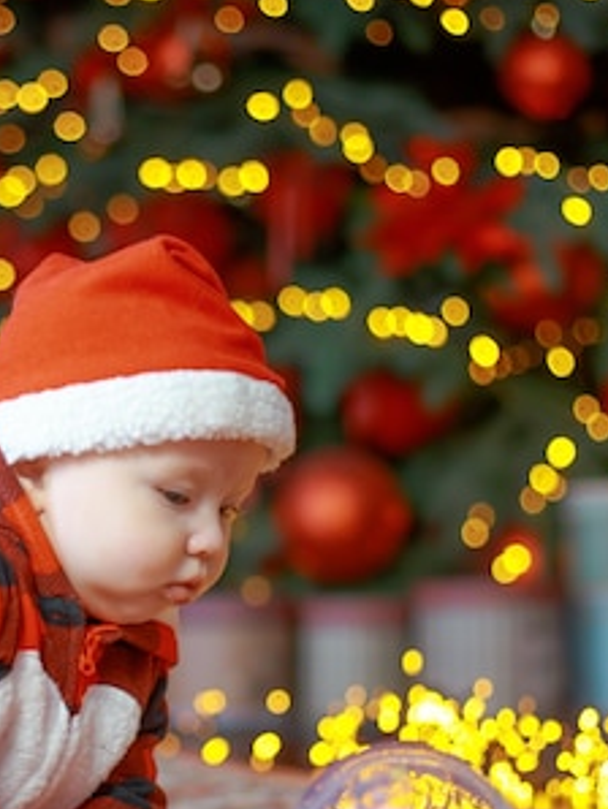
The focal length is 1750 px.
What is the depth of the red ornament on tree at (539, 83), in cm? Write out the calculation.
Opposite edges: (497, 77), (591, 77)
Actual size ≈ 12.9 cm
Size in pixels = 591 - 497 = 94 px
Depth = focal length · actual size / size in pixels = 1750 · 12.9 / 94 = 240.2 cm
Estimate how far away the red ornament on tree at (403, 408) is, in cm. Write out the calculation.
Opposite edges: (345, 389), (442, 433)
Actual size ≈ 14.8 cm
Size in pixels = √((442 - 345)² + (433 - 389)²) = 107 px
Depth = focal length · actual size / size in pixels = 1750 · 14.8 / 107 = 242.1 cm
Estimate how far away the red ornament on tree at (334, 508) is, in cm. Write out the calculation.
Opposite edges: (273, 516), (413, 516)
Actual size ≈ 19.4 cm
Size in pixels = 413 - 273 = 140 px
Depth = focal length · actual size / size in pixels = 1750 · 19.4 / 140 = 242.5 cm
